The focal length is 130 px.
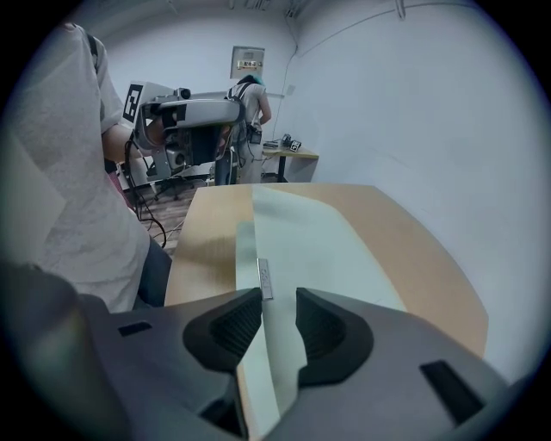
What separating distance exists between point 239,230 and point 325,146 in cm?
137.8

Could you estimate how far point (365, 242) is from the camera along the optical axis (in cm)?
34.4

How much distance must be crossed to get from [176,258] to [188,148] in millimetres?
229

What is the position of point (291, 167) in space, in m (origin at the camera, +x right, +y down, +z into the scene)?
(0.227, -0.931, 2.077)

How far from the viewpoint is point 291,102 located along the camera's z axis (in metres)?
1.629

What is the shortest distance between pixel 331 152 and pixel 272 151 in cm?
59.8

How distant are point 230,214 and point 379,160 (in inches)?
38.75

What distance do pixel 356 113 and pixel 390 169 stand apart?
545mm

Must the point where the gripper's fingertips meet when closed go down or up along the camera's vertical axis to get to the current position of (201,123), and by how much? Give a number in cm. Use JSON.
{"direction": "up", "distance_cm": 16.9}

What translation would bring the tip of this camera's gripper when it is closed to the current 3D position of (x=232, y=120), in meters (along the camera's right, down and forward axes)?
(-0.045, -0.170, 0.014)

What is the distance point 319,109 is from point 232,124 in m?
1.591

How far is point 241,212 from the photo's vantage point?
38.9 cm

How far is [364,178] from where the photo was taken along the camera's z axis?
2.802 ft

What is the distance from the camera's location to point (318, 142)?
1.288m

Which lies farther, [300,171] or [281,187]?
[300,171]

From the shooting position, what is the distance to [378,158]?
2.327 feet

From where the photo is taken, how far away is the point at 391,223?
17.34 inches

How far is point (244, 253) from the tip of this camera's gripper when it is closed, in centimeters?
13.4

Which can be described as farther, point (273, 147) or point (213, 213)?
point (273, 147)

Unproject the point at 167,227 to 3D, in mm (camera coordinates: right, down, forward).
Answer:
(-1330, 59, 1289)

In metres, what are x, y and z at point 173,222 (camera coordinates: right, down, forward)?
(-1.297, -0.003, 1.361)

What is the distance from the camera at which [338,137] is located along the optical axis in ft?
3.310

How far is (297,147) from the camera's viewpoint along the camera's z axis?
1.283 metres

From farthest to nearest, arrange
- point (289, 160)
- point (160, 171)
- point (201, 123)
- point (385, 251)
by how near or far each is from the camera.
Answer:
point (289, 160) → point (385, 251) → point (160, 171) → point (201, 123)

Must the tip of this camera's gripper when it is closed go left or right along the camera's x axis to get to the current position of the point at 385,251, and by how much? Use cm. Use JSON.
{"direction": "right", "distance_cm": 33.1}

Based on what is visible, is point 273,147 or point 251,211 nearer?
point 251,211

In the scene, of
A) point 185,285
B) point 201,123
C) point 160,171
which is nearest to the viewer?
point 201,123
